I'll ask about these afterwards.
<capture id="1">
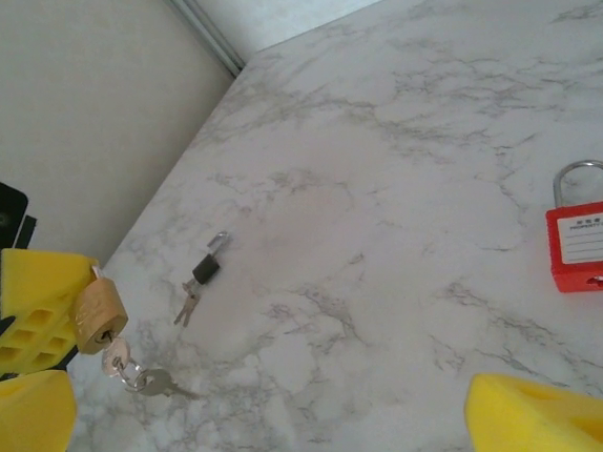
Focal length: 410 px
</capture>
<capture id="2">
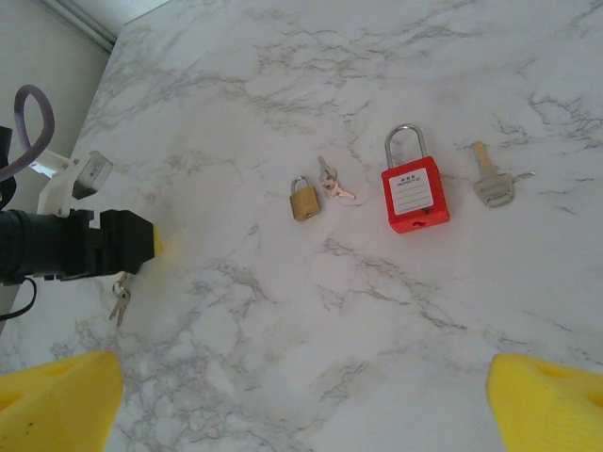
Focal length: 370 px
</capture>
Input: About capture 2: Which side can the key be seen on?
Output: right
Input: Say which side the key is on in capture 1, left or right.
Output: left
